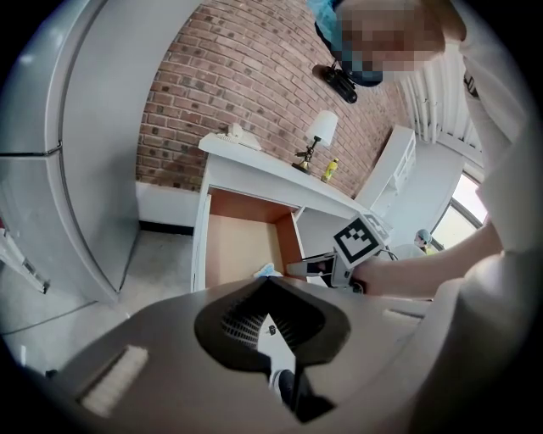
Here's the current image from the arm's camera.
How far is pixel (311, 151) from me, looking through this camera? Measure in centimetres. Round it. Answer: 69 cm
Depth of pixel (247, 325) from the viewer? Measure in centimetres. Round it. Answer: 8 cm
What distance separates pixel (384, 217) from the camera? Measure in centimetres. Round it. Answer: 180 cm
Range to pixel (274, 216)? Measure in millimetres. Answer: 467 mm
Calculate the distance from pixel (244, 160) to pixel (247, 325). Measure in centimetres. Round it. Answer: 23 cm
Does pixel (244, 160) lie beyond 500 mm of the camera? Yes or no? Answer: no
